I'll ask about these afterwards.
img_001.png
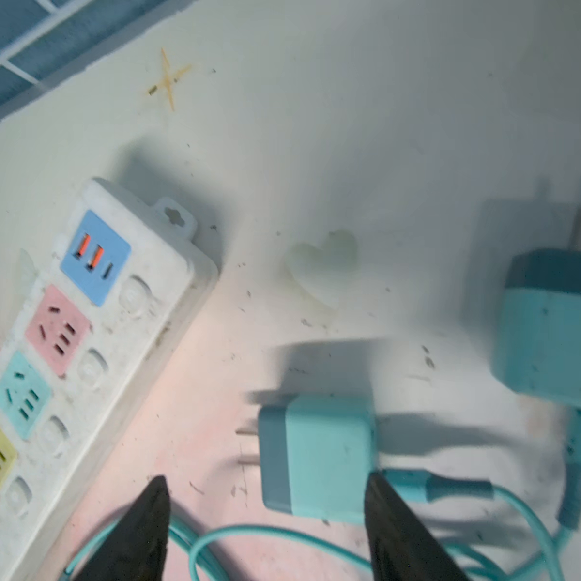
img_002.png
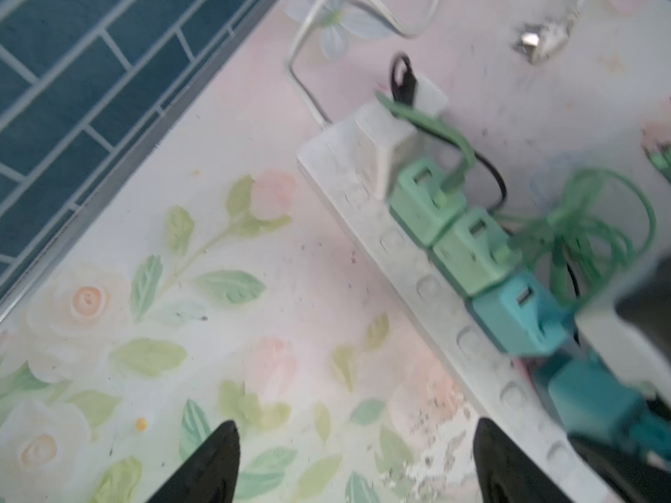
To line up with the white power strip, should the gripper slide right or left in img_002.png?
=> Right
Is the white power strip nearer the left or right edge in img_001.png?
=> Left
